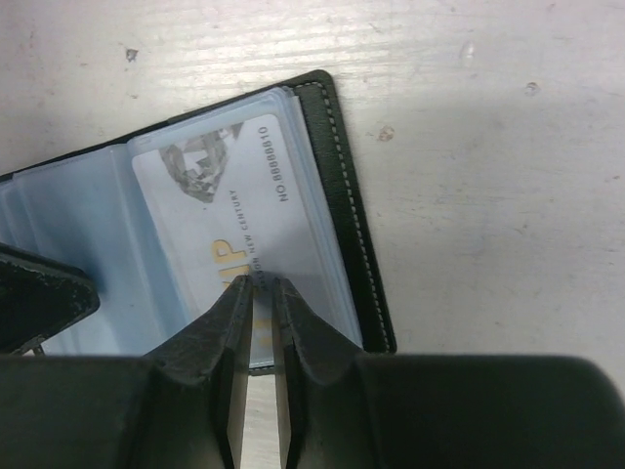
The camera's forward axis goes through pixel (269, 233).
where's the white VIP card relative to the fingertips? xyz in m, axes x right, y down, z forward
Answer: (-0.015, -0.036, -0.005)
